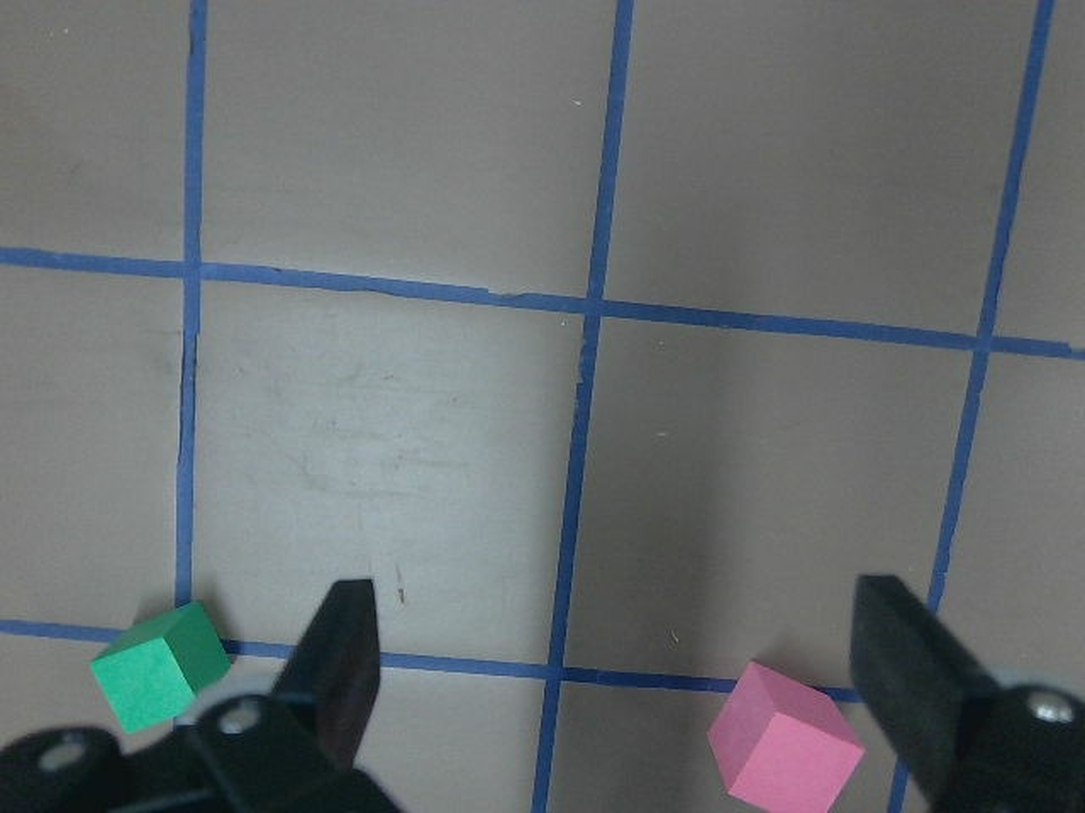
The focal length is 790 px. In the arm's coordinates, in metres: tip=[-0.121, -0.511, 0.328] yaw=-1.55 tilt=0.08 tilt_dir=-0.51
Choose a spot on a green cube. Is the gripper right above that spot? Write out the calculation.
Green cube: pixel (153, 669)
Where the gripper would land: (566, 393)
Error right in the picture ≈ -0.239 m
Error up in the picture ≈ -0.149 m
Picture right, in the arm's axes = (cos(yaw), sin(yaw)) = (cos(-1.55), sin(-1.55)) = (0.021, -1.000)
Picture up, in the arm's axes = (-sin(yaw), cos(yaw)) = (1.000, 0.021)
Move = error right × picture right + error up × picture up = -0.239 × (0.021, -1.000) + (-0.149) × (1.000, 0.021) = (-0.154, 0.236) m
Target = tip + move = (-0.121, -0.511) + (-0.154, 0.236) = (-0.275, -0.275) m
Length of the move = √((-0.154)² + 0.236²) = 0.282 m
Lined up (within 0.02 m)? 0.282 ≥ 0.02, so no
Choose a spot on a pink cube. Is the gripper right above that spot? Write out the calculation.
Pink cube: pixel (785, 746)
Where the gripper would land: (566, 393)
Error right in the picture ≈ 0.124 m
Error up in the picture ≈ -0.204 m
Picture right, in the arm's axes = (cos(yaw), sin(yaw)) = (cos(-1.55), sin(-1.55)) = (0.021, -1.000)
Picture up, in the arm's axes = (-sin(yaw), cos(yaw)) = (1.000, 0.021)
Move = error right × picture right + error up × picture up = 0.124 × (0.021, -1.000) + (-0.204) × (1.000, 0.021) = (-0.201, -0.128) m
Target = tip + move = (-0.121, -0.511) + (-0.201, -0.128) = (-0.322, -0.639) m
Length of the move = √((-0.201)² + (-0.128)²) = 0.238 m
Lined up (within 0.02 m)? 0.238 ≥ 0.02, so no
